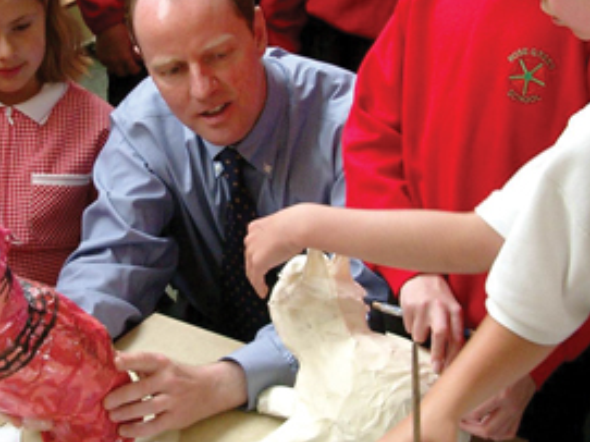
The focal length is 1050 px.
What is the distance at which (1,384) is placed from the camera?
46.4 inches

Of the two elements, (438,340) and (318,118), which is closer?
(438,340)

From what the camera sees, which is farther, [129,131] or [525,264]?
[129,131]

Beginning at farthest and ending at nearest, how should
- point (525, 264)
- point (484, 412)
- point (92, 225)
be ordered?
point (92, 225) → point (484, 412) → point (525, 264)

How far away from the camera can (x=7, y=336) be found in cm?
116

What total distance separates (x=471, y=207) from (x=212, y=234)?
0.48m

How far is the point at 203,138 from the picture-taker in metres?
1.75

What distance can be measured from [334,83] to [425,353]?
1.92 ft

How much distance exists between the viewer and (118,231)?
5.52 ft

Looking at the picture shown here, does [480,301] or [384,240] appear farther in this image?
[480,301]

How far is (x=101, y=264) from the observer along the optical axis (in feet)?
5.36

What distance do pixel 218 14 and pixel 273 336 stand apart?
0.53 metres

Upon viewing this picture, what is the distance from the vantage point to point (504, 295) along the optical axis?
111 cm

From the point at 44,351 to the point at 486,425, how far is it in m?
0.57

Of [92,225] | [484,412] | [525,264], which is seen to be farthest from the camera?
[92,225]

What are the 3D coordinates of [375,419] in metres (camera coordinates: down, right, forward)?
(0.23, 0.09, 1.26)

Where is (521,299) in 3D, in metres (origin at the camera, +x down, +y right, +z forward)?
(0.08, 0.23, 1.10)

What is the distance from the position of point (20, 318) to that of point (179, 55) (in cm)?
63

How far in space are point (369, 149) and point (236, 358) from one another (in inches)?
15.8

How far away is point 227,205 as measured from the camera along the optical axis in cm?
178

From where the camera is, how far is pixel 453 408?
112 centimetres

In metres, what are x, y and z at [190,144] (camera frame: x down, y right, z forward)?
(-0.13, -0.18, 1.77)

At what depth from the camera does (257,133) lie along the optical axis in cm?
174
